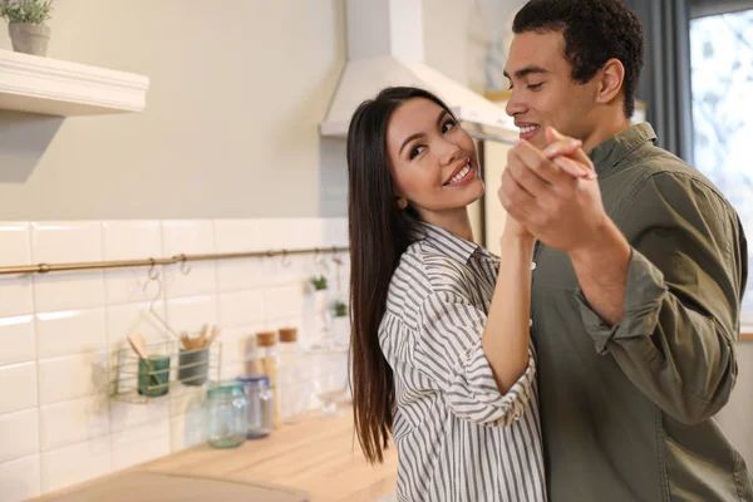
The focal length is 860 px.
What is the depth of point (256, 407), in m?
2.398
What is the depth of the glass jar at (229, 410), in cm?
229.5
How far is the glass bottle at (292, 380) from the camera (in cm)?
261.5
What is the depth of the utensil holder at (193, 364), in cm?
222.3
